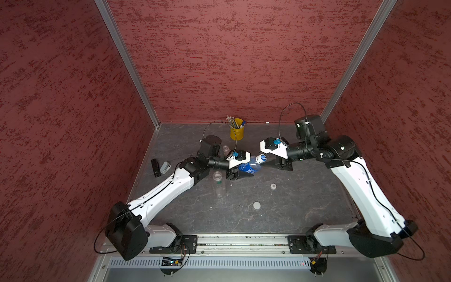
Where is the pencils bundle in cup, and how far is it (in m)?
(232, 120), 1.016 m
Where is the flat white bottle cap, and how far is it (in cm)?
(257, 205), 86.8 cm
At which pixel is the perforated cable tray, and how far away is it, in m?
(233, 263), 0.715 m
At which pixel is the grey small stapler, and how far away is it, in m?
(166, 167), 0.971 m
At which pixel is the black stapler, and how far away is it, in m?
(155, 166), 0.971 m
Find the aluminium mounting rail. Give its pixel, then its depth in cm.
(199, 244), 76.2 cm
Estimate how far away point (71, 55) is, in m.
0.60
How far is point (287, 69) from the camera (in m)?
0.95
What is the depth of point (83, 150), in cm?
64.9
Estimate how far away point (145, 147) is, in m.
1.12
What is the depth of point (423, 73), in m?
0.60
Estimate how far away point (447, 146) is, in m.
0.53
